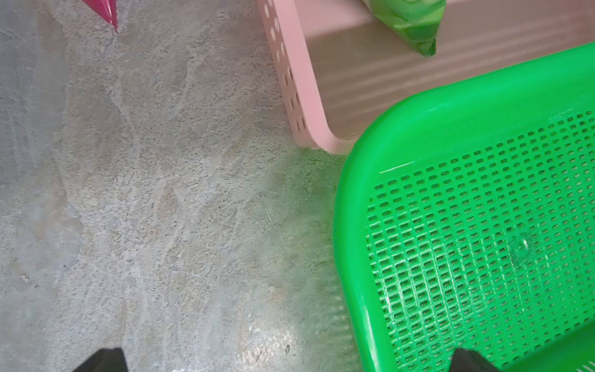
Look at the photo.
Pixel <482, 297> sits 28.8 cm from the camera.
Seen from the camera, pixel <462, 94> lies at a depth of 17.2 cm.
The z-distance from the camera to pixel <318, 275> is 25.9 cm.
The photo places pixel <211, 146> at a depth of 23.6 cm.
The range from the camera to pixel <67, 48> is 21.1 cm.
